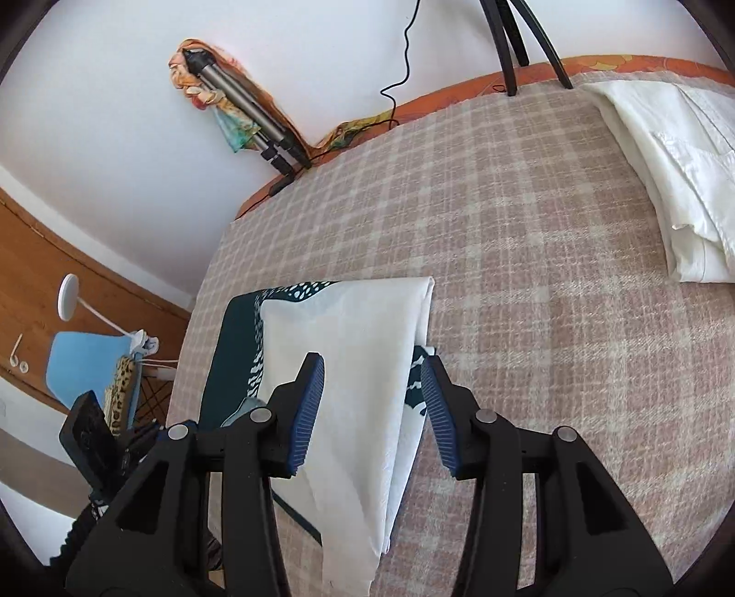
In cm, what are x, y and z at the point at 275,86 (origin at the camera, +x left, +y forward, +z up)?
(15.5, 36.0, 33.7)

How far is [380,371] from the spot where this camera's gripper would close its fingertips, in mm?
46

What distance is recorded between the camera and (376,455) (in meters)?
0.148

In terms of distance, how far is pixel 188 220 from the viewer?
30.46 inches

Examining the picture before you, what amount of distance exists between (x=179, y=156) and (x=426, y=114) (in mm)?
578

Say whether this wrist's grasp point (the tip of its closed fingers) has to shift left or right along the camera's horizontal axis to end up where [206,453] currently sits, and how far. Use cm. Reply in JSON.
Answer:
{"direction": "left", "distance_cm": 4.8}

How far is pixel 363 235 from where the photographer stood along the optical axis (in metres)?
0.269

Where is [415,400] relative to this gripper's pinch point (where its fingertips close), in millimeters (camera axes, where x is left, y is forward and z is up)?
(-27, 30, -30)

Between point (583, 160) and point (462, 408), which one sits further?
point (583, 160)

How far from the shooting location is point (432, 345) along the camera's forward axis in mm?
177

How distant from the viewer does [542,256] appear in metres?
0.156

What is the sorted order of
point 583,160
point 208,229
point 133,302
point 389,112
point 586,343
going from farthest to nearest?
1. point 133,302
2. point 208,229
3. point 389,112
4. point 583,160
5. point 586,343

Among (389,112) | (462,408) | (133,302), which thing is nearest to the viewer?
(462,408)

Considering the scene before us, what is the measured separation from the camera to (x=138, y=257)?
1159 mm

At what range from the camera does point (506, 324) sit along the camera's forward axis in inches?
6.06

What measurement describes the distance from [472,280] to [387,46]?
13.89 inches

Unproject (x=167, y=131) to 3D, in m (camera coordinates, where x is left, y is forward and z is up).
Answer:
(0.453, 0.441, 0.357)

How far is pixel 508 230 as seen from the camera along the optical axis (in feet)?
0.589

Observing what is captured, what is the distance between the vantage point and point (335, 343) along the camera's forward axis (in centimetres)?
20.0

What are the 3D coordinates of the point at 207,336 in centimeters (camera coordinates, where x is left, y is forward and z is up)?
(27.2, 41.8, -7.9)

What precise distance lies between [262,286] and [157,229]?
87.5 centimetres

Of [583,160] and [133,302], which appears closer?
[583,160]

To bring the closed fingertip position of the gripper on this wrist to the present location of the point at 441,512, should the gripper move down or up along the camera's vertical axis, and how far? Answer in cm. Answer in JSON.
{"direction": "down", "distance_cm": 9.1}

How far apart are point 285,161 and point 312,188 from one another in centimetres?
12.8

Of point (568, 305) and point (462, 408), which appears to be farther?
point (568, 305)

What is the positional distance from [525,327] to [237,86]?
1.590 feet

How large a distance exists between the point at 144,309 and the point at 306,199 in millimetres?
1556
